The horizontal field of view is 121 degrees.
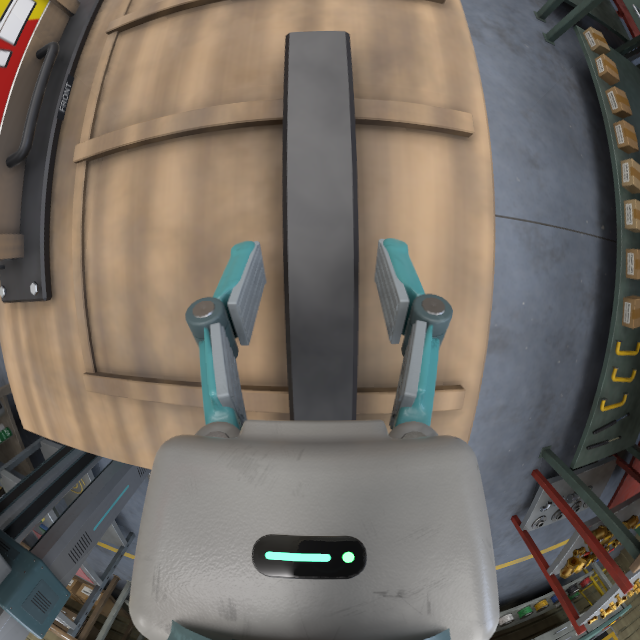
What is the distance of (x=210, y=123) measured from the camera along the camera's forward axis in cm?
15.7

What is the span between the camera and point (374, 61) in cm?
15.4

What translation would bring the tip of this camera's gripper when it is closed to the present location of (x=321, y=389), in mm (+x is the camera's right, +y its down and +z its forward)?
(1, 60, 33)

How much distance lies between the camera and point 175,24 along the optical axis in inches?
5.67

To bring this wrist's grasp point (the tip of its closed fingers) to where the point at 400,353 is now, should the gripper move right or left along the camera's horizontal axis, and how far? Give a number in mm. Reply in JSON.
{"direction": "right", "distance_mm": 54}

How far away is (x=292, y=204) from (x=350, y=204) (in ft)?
0.099

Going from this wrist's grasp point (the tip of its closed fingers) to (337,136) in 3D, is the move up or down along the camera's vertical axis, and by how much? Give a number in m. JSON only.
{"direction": "up", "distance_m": 0.078}

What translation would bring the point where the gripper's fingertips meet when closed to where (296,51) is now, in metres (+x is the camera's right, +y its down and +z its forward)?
(-0.014, -0.139, -0.006)

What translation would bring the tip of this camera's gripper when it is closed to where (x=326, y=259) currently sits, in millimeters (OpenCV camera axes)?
(4, -11, 19)

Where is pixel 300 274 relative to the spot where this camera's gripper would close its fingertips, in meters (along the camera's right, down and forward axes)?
(-0.010, -0.003, 0.021)

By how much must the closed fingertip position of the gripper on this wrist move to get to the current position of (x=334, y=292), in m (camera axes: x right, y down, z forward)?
(0.008, 0.006, 0.022)

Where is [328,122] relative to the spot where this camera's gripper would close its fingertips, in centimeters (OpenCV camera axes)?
(0.5, -8.6, 0.4)

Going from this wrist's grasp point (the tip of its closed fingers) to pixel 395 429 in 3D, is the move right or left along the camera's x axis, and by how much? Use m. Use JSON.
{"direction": "right", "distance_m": 0.019}

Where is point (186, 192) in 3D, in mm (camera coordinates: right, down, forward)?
(-89, -85, 176)

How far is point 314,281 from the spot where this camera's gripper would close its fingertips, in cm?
2.2

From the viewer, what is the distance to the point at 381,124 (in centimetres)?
16.2

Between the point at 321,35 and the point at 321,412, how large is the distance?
231 mm

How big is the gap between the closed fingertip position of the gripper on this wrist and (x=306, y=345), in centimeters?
4.5

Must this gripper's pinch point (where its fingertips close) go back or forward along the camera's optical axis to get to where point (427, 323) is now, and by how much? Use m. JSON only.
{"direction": "back", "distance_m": 0.038}

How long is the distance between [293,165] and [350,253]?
56 mm
